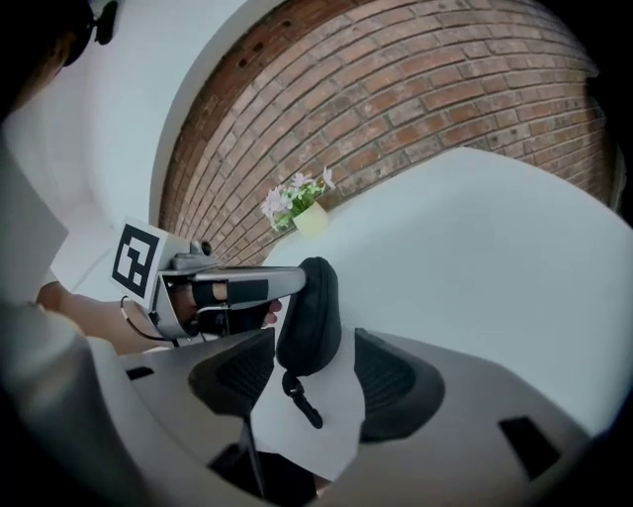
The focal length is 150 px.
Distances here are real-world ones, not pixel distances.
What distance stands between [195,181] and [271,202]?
1.838ft

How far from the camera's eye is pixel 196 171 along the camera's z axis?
541mm

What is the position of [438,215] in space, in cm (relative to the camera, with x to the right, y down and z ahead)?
(19.6, -6.7, 19.4)

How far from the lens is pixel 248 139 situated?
0.425 meters

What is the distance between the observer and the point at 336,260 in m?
0.291

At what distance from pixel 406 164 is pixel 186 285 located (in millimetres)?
567

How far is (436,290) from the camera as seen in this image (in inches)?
5.22

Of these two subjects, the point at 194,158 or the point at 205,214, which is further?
the point at 205,214

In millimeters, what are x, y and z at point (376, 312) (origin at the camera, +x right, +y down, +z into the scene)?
(72, 66, 165)

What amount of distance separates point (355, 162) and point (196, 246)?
18.58 inches

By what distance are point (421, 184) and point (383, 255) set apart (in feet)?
0.740

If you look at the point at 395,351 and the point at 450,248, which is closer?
the point at 395,351

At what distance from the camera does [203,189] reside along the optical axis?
1.973 feet

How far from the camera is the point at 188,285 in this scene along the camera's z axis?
10.1 cm

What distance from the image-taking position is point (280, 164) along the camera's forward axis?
1.544 feet

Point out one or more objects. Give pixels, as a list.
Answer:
- glasses case [309,318]

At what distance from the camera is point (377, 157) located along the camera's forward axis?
38.8cm

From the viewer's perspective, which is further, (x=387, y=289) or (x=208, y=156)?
(x=208, y=156)
